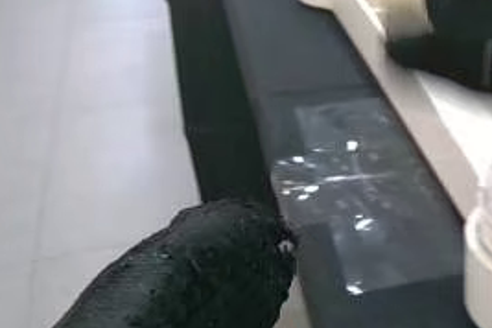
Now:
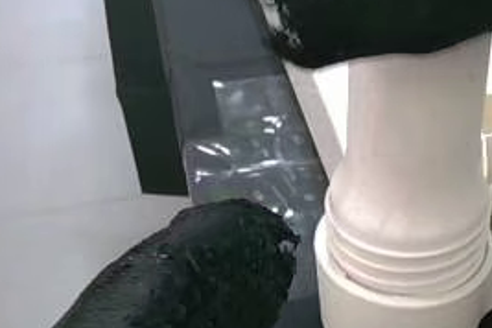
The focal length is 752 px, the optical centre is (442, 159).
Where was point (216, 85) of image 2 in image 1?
[299, 110]
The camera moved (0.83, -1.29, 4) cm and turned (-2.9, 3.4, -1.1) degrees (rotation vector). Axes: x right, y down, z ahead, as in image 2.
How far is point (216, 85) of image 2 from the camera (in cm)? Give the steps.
Same point in image 1: (299, 110)
Lens distortion: small
Corrected for the turn = (299, 110) rotated by (2.9, -3.4, 1.1) degrees = (253, 67)
Shift in x = 253 − 216 = 37 px
Pixels from centre = 253 − 442 = -189 px
Depth = (focal length × move right − pixels from centre × move ahead) / shift = (752 × 0.83 − (-189) × 4) / 37 = (624.16 − (-756)) / 37 = 1380.16 / 37 = 37.3 cm
